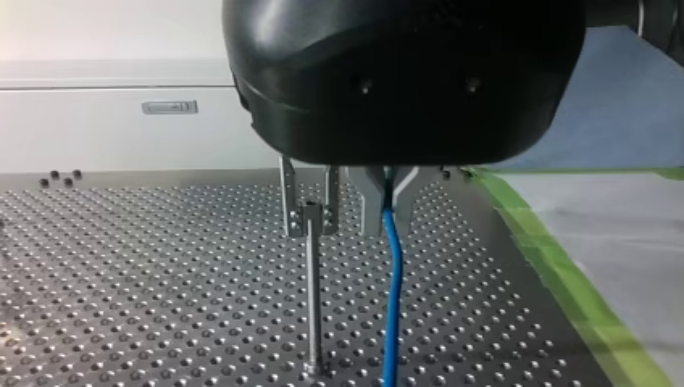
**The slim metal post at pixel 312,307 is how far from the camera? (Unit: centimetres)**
Approximately 31.4 cm.

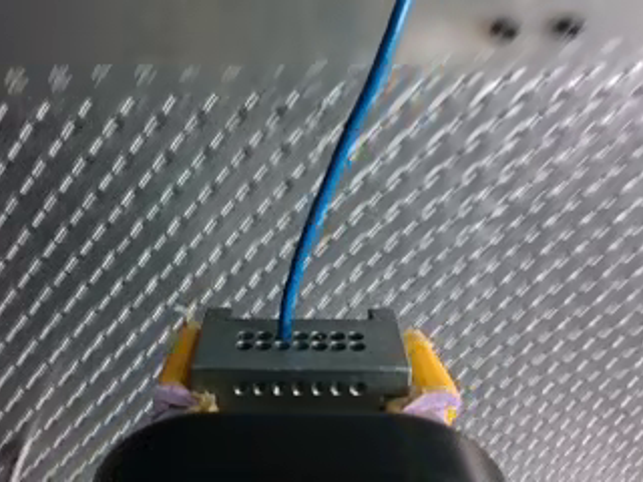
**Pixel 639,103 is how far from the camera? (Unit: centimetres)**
Approximately 31.2 cm.

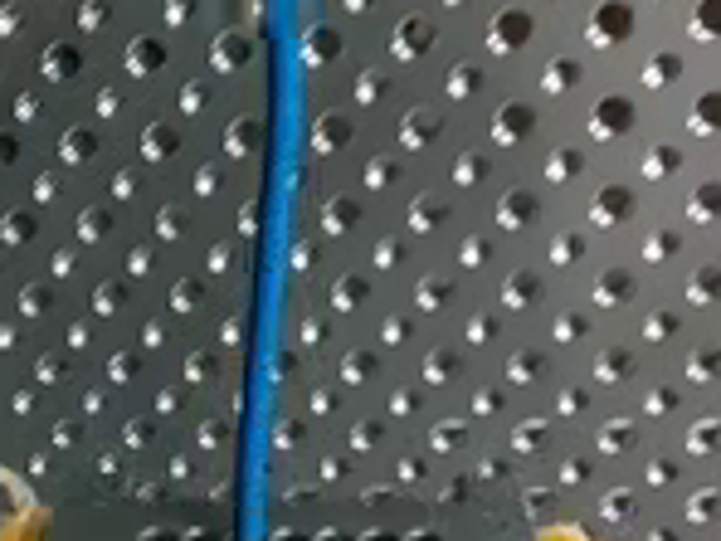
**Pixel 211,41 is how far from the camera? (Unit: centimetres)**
Approximately 32.1 cm.

